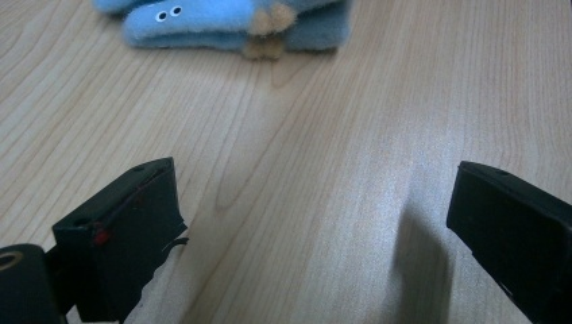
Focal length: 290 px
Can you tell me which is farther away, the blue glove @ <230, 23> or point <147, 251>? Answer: The blue glove @ <230, 23>.
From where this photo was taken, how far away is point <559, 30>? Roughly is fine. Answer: 0.15m.
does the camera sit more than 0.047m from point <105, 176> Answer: Yes.
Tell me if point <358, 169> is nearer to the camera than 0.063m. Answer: No.
